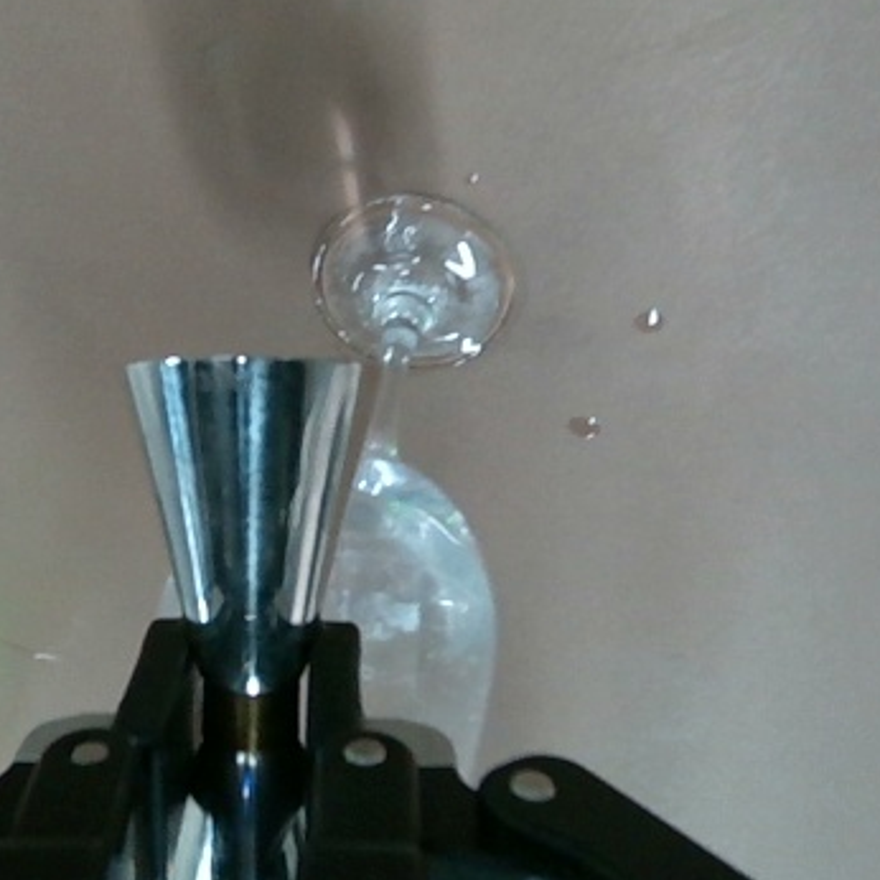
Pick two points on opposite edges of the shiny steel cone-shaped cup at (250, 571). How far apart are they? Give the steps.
True size: about 5.0 cm
Edges: (250, 357), (250, 695)
Apparent size = 695 - 357 = 338 px
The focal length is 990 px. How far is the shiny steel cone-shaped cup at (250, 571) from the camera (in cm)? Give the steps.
Depth = focal length * true size / apparent size = 990 * 5.0 / 338 = 14.6 cm
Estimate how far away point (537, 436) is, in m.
0.366
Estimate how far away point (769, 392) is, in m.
0.332
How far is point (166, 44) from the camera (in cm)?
30.0
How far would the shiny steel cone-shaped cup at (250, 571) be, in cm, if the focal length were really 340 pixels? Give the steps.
Depth = focal length * true size / apparent size = 340 * 5.0 / 338 = 5.0 cm
